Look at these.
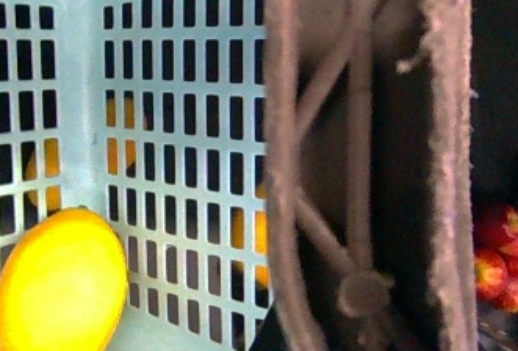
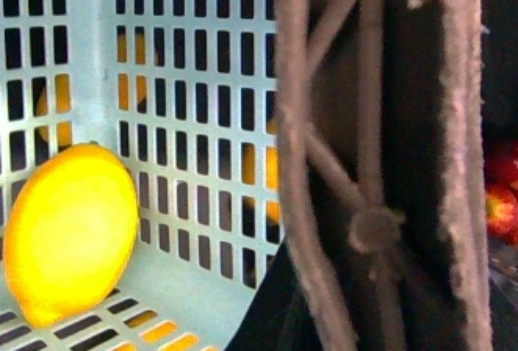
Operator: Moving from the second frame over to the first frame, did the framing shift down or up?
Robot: up
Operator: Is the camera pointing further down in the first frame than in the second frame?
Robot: no
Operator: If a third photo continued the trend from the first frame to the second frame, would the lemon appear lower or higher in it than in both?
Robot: higher
